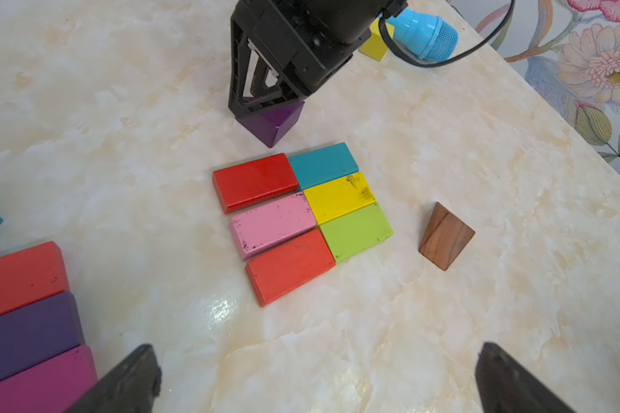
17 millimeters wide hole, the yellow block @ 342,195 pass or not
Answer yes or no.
No
